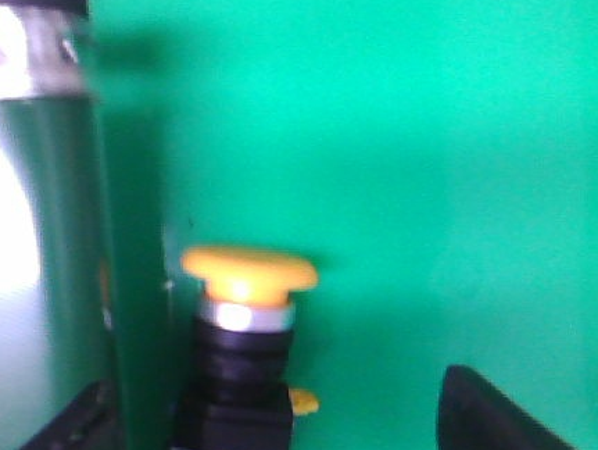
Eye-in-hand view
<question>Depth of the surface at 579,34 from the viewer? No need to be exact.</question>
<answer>Roughly 23 centimeters</answer>
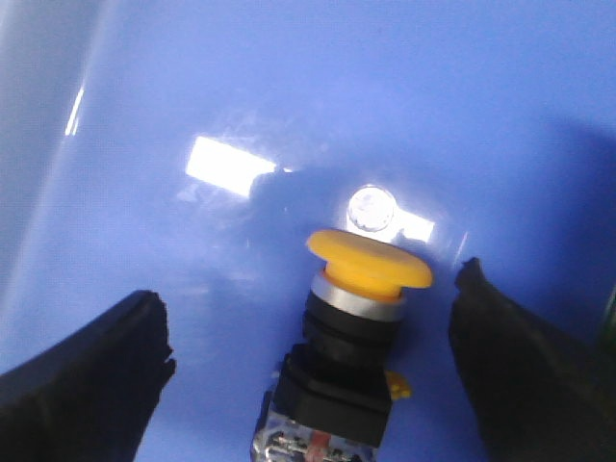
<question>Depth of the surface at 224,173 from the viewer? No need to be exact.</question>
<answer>Roughly 16 centimeters</answer>
